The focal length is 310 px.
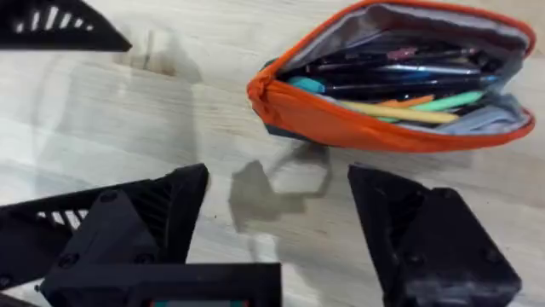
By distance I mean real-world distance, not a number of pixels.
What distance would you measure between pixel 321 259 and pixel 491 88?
8.61 inches

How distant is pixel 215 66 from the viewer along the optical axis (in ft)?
1.104

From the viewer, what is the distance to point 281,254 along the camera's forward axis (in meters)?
0.315

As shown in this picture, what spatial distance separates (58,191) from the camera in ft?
1.167

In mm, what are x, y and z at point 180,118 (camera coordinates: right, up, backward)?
(-104, 34, -339)

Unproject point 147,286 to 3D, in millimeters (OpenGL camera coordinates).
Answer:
(-39, -42, -95)

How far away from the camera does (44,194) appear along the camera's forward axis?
35.8cm

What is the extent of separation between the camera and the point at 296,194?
31.6 centimetres

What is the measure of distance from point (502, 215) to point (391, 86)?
16.1 cm

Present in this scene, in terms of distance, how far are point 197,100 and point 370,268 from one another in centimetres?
24.6

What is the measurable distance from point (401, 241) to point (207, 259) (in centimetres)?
25.3

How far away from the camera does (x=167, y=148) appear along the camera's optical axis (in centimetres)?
33.9

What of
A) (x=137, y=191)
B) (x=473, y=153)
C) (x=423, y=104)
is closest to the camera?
(x=137, y=191)

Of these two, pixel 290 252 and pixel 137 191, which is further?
pixel 290 252

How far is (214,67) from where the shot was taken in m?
0.337

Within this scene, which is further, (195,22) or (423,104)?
(195,22)

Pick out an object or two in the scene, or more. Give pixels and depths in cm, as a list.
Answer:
- bag (387, 81): 27.2 cm

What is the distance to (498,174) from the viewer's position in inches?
11.44
